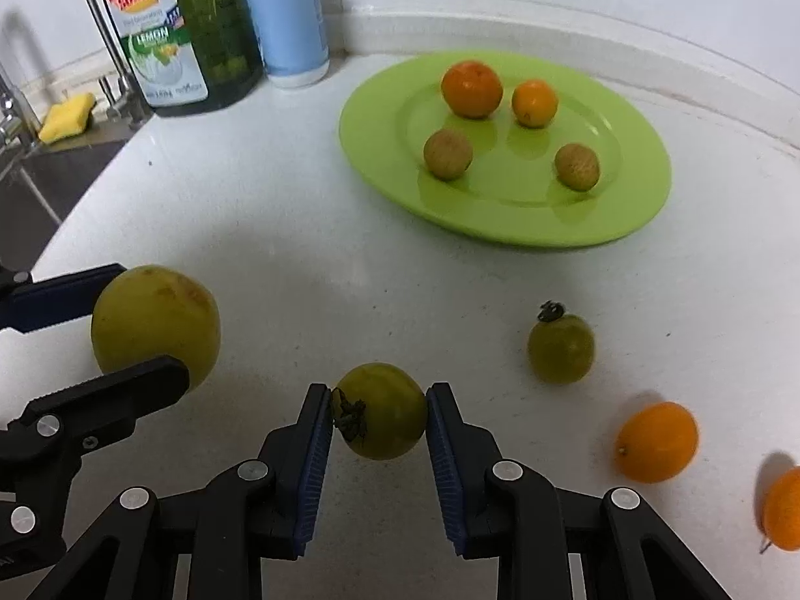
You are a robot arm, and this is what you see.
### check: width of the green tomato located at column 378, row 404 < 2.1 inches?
yes

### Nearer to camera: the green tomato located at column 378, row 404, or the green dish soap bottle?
the green tomato

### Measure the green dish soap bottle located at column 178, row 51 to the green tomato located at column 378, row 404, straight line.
12.3 inches or so.

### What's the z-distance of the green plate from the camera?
Close to 8.2 inches.

